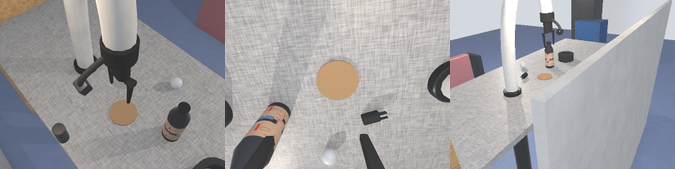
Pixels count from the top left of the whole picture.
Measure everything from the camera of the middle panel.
The coaster at <337, 80> is farther from the camera than the bottle at <260, 129> by 5.9 cm.
In camera coordinates, pixel <257, 30> has a depth of 23.5 cm.
The coaster at <337, 80> lies at a distance from the bottle at <260, 129> of about 16.7 cm.
Measured in 3D, the distance from the plug at <373, 117> to the ball at <329, 156> is 15.1 cm.
